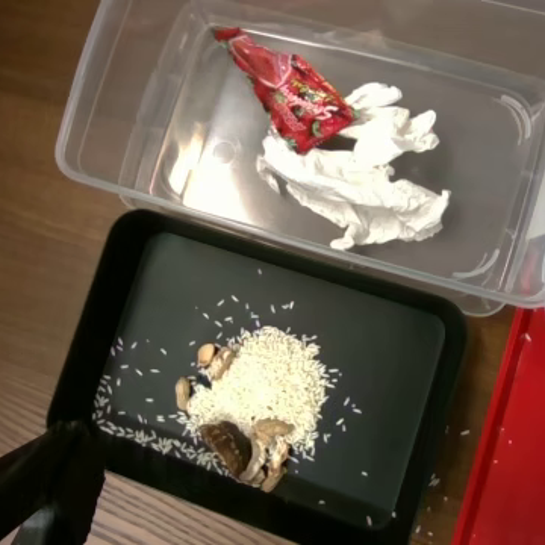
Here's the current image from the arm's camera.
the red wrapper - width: 46 mm
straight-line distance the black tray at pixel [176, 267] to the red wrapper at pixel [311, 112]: 160 mm
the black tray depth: 392 mm
